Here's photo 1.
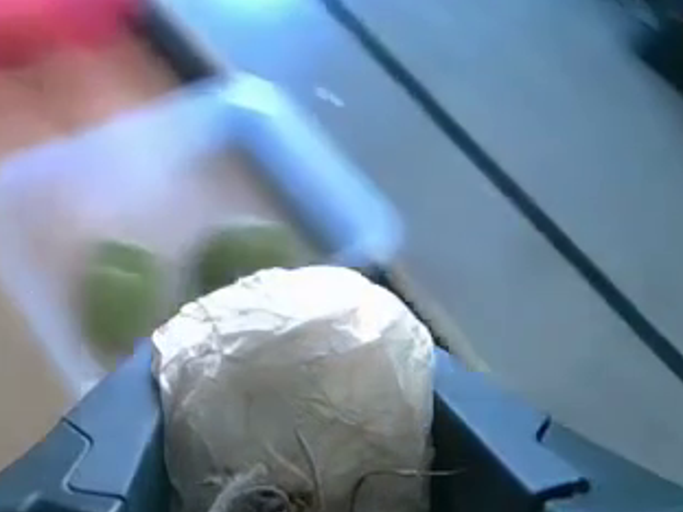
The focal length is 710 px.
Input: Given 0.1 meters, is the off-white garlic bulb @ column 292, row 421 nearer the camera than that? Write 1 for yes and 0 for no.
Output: 1
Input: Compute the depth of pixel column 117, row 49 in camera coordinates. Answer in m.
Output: 0.462
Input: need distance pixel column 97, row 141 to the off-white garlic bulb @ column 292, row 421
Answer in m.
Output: 0.290
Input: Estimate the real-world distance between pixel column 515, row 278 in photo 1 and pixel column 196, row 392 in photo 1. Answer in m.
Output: 1.741
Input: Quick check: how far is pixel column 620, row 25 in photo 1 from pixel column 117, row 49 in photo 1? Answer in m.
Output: 2.613
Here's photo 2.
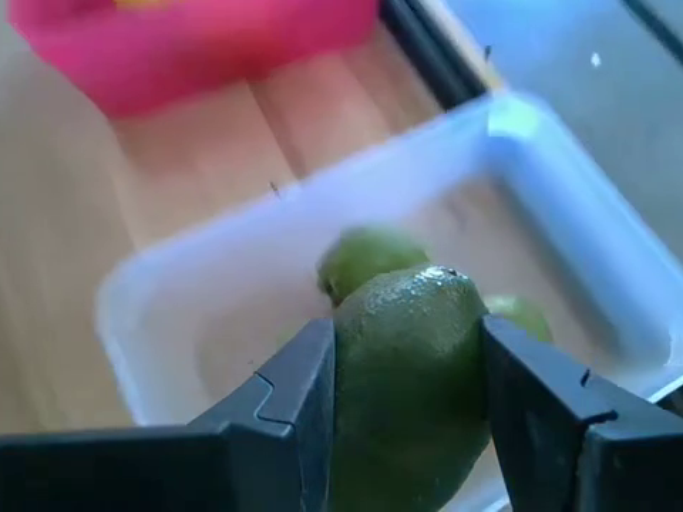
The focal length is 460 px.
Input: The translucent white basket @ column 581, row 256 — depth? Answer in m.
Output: 0.194
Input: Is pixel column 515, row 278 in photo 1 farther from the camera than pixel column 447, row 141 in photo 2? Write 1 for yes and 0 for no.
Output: 1
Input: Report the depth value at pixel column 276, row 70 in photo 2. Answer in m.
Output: 0.274
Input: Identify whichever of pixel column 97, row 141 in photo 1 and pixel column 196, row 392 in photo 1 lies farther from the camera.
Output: pixel column 97, row 141 in photo 1
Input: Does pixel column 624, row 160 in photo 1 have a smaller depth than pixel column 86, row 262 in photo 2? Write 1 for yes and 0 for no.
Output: 0
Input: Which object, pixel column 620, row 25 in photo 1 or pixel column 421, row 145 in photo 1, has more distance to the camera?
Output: pixel column 620, row 25 in photo 1
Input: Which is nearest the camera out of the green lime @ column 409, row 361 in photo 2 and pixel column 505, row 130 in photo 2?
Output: green lime @ column 409, row 361 in photo 2
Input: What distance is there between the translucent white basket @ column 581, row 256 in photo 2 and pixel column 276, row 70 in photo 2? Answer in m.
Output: 0.196
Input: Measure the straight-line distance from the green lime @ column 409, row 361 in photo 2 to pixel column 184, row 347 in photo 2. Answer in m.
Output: 0.150
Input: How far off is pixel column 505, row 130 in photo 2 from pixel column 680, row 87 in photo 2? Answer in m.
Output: 1.432
